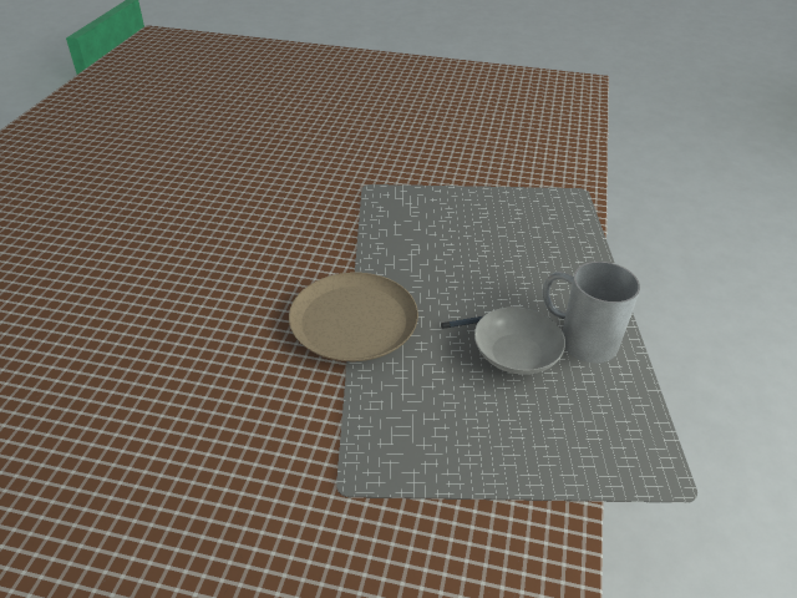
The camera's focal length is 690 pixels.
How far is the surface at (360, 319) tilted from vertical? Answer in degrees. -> 90
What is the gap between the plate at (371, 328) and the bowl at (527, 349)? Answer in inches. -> 3.3
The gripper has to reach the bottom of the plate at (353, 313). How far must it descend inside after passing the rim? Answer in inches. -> 0.5
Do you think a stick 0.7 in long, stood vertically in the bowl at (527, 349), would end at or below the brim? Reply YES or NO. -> YES
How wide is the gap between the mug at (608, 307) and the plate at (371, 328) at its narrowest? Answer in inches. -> 6.9
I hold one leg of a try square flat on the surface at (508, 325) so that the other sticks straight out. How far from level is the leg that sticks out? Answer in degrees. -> 52
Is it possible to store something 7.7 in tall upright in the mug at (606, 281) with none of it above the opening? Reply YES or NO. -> NO
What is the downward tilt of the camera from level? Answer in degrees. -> 41
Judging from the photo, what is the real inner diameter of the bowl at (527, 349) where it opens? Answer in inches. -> 4.6
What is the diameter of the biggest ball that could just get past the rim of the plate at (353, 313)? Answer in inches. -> 7.0
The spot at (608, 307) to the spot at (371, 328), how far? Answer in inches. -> 12.6
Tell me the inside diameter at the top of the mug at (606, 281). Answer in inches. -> 3.1
